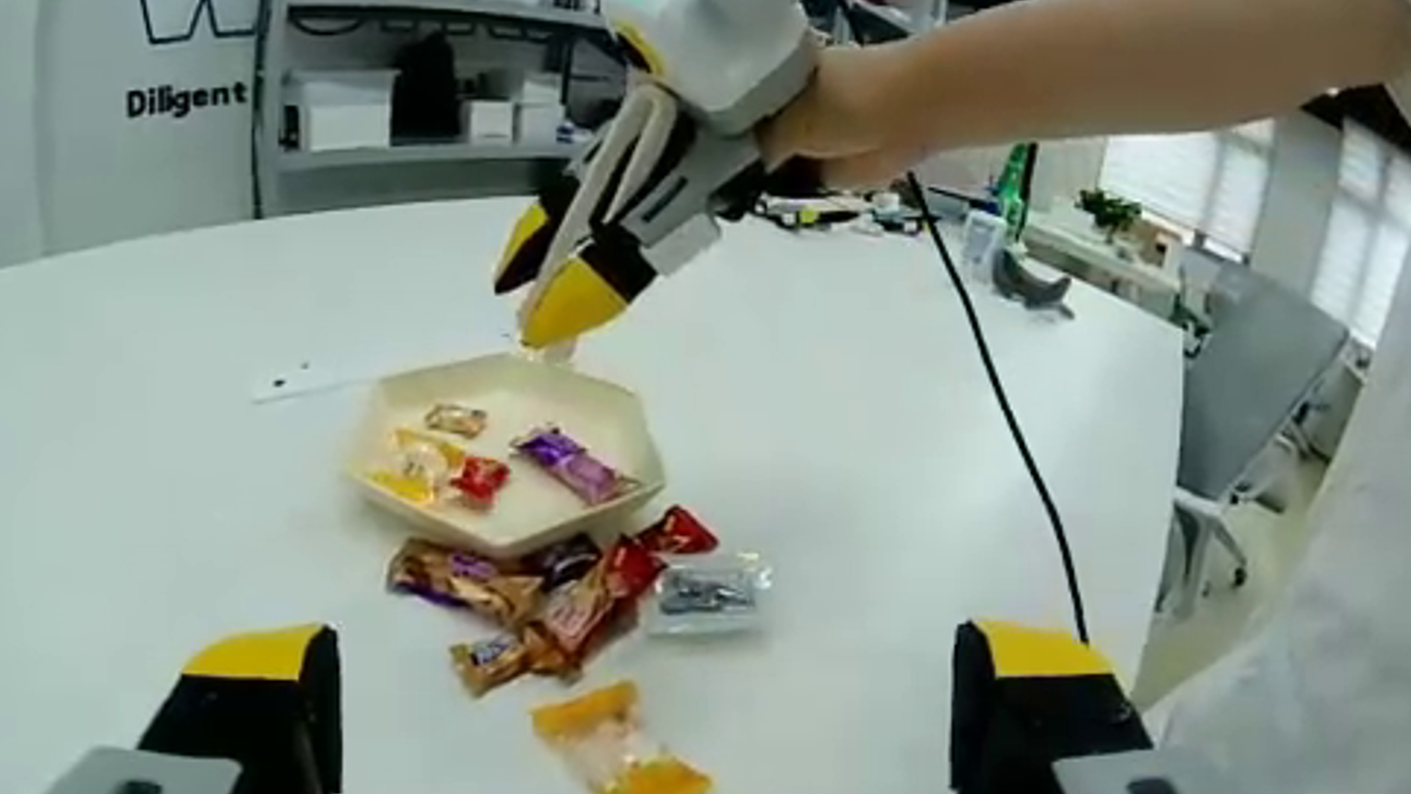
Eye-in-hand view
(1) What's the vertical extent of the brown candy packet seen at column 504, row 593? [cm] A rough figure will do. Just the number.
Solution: 2
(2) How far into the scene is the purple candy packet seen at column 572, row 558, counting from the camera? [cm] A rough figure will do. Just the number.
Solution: 33
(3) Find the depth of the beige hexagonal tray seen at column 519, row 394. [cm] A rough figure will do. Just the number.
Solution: 49
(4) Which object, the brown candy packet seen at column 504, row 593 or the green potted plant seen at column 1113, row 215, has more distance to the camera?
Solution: green potted plant
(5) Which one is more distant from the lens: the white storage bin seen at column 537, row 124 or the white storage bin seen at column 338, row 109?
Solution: white storage bin seen at column 537, row 124
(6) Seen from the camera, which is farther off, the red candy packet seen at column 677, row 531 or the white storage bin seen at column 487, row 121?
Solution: white storage bin
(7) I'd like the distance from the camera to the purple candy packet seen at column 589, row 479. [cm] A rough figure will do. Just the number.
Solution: 39
